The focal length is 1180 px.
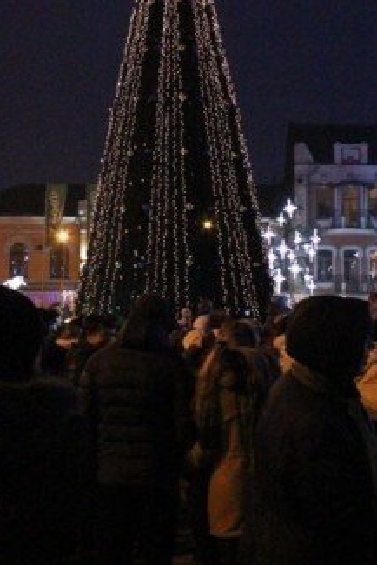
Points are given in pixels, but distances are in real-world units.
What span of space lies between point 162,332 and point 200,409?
37.5 inches

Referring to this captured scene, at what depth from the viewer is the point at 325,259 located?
67.3m

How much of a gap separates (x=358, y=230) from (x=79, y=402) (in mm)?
64008

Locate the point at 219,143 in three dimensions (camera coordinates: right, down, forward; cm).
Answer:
(66, -291, 2474)

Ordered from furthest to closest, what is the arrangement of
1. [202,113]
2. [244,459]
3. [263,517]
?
[202,113] > [244,459] > [263,517]

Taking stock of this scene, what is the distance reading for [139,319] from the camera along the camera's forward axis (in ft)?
25.2

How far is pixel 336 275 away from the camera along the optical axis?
220 feet

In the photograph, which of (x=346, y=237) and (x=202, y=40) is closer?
(x=202, y=40)

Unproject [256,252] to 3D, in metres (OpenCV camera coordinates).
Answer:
(1.45, -0.64, 25.41)

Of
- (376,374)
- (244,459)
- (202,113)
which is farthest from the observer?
(202,113)

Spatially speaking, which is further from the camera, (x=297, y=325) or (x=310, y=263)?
(x=310, y=263)

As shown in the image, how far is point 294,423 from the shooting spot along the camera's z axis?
4.16 meters

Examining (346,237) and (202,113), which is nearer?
(202,113)

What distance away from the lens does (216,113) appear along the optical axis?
24605 millimetres

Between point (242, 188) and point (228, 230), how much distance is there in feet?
3.36

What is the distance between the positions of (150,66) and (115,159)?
2094 mm

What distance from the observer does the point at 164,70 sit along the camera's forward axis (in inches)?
968

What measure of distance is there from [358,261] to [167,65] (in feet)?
143

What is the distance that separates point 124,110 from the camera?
2496 centimetres

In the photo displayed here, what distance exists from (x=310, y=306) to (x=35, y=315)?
1104 mm

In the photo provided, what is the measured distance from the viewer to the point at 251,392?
830cm

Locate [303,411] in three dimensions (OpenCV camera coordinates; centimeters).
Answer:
(40, 44, 417)

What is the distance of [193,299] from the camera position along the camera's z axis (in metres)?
24.8
